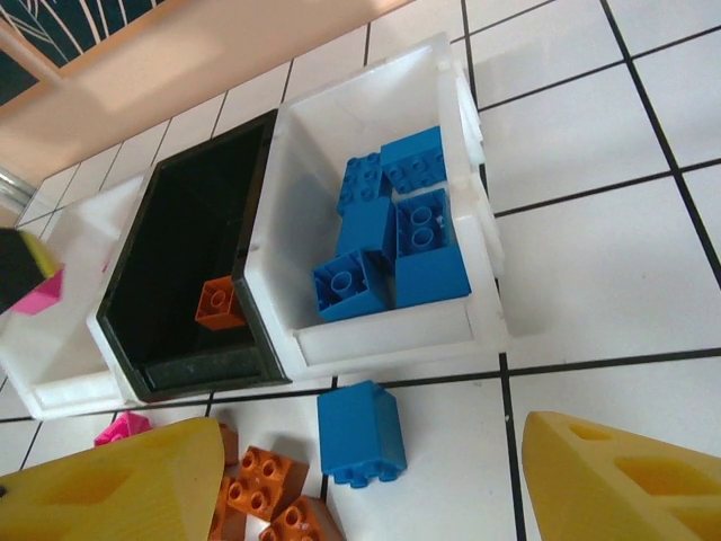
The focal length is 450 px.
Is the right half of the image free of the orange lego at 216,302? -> yes
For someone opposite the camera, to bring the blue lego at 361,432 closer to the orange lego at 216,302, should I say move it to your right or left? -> right
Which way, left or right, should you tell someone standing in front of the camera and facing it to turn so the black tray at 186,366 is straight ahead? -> right
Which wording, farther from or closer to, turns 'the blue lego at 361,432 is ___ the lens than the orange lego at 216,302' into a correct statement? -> closer to
